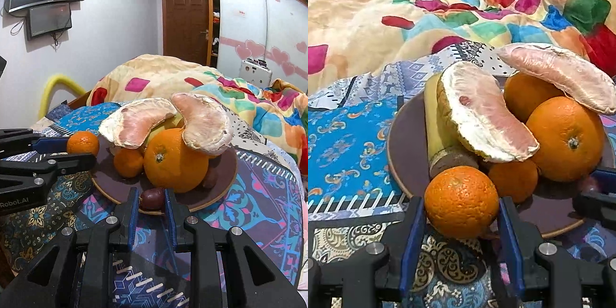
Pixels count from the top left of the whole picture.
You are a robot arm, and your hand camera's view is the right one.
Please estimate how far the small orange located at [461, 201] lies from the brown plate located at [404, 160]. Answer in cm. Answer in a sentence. The segment joining the small orange located at [461, 201] and the brown plate located at [404, 160] has a length of 8.4 cm.
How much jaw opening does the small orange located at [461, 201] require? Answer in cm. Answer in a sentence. From the image, the width of the small orange located at [461, 201] is estimated at 3.5 cm.
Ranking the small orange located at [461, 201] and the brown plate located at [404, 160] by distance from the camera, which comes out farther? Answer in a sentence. Comparing the brown plate located at [404, 160] and the small orange located at [461, 201], the more distant object is the brown plate.
